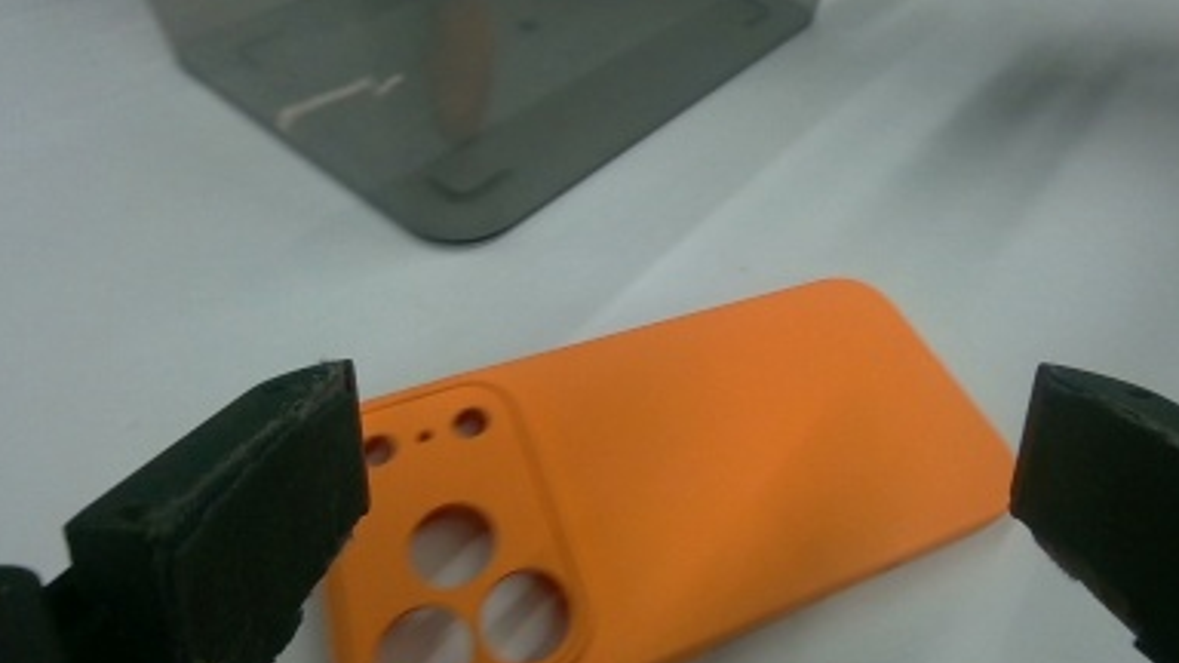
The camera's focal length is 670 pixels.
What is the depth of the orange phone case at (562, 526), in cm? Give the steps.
True size ≈ 15.1 cm
Endpoints: (330, 588), (981, 417)
Apparent size = √((981 - 330)² + (588 - 417)²) = 673 px
Distance from the camera = focal length · true size / apparent size = 670 · 15.1 / 673 = 15.0 cm
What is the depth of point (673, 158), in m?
0.24
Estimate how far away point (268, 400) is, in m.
0.08
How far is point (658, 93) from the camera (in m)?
0.26
